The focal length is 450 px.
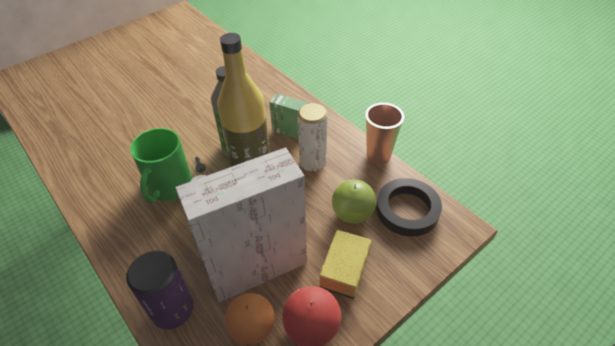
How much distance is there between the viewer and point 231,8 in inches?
99.23

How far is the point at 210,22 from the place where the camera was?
1.24 m

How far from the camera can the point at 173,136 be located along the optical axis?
31.76 inches

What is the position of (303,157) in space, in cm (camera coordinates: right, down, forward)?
(-0.7, -2.9, 84.5)

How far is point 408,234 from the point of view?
0.76 m

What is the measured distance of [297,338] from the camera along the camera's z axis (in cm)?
60.6

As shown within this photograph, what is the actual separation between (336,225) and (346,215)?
4.4 cm

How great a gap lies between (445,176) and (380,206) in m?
0.97

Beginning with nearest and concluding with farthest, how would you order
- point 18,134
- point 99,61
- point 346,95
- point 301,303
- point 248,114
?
point 301,303 < point 248,114 < point 18,134 < point 99,61 < point 346,95

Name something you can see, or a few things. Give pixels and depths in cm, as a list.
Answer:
- sponge (344, 264): 68.9 cm
- box (248, 222): 58.5 cm
- bottle (241, 106): 69.5 cm
- mug (163, 169): 76.6 cm

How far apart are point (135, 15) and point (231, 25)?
1.20m

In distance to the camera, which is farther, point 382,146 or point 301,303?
point 382,146

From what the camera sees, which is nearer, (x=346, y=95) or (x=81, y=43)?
(x=81, y=43)

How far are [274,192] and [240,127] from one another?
193 millimetres

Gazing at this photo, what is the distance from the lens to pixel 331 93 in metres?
2.01

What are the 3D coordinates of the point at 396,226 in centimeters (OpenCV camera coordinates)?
(15.1, 9.1, 75.9)

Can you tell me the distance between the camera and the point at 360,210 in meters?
0.74

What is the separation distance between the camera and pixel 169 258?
0.61 meters
